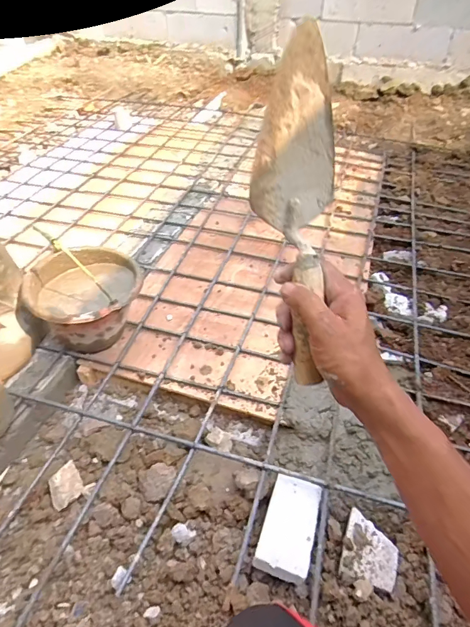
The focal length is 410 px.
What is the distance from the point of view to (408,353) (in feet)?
3.658

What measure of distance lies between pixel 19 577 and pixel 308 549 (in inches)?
21.21

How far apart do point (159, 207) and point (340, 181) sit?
2.586 ft

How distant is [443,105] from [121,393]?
207.3 cm

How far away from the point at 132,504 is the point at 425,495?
0.683 meters

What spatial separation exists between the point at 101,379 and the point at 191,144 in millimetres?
1371

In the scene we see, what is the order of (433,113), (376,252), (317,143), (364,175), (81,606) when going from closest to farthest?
1. (317,143)
2. (81,606)
3. (376,252)
4. (364,175)
5. (433,113)

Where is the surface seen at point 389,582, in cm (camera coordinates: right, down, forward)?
(27.9, 48.3, 73.7)

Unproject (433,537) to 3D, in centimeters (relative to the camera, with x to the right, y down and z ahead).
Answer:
(15.2, 17.2, 31.5)

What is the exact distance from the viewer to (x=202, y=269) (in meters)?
1.395

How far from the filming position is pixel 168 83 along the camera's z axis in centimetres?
249.2

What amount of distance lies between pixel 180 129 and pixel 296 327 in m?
2.043

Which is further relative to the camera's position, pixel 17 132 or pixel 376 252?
pixel 17 132

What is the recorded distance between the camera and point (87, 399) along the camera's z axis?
1.077m

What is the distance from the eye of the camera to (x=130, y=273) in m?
1.071

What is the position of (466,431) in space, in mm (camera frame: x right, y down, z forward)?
(547, 280, 968)

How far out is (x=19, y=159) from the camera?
1.897 metres

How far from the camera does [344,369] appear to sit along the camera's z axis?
328 millimetres

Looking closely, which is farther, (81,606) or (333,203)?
(333,203)

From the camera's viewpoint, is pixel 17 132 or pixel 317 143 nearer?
pixel 317 143

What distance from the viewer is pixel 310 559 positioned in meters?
0.762

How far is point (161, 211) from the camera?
1602 millimetres

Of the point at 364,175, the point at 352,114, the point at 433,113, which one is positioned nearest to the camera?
the point at 364,175
